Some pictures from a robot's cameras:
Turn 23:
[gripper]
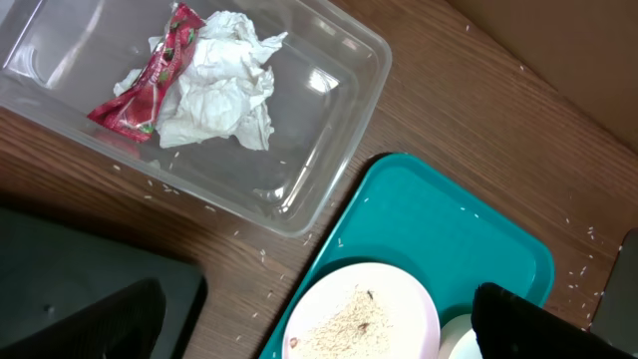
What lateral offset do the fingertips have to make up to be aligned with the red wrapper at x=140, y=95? About 15.7cm to the left, I think.
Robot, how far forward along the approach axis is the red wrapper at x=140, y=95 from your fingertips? About 21.4cm along the axis.
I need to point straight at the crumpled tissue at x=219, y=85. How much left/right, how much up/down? 9.3cm to the left and 1.9cm up to line up with the crumpled tissue at x=219, y=85.
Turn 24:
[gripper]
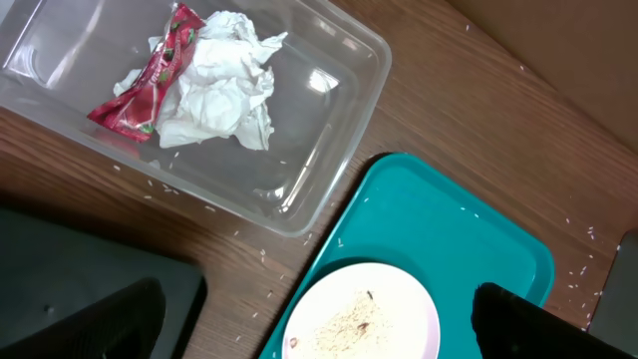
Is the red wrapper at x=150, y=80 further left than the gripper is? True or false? true
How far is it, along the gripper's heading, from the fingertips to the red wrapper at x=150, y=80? Something like 21.0cm.
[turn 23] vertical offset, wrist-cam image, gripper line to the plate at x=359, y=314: 23.2cm down in the tool frame.
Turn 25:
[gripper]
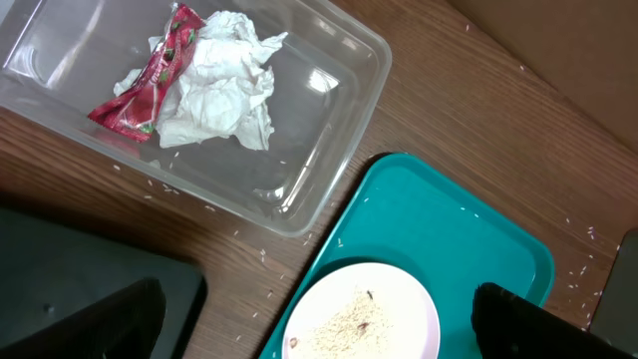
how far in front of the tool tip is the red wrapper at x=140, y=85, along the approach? The red wrapper at x=140, y=85: 21.7cm.
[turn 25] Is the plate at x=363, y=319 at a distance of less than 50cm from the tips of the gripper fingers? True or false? true
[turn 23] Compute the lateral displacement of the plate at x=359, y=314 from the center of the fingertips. Looks like 4.6cm to the right.
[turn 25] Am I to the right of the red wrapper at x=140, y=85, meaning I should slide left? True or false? true
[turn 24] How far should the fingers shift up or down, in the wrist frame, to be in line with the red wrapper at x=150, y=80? Target offset 2.8cm up.
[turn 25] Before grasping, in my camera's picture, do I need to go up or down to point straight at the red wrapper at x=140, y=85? Go up.
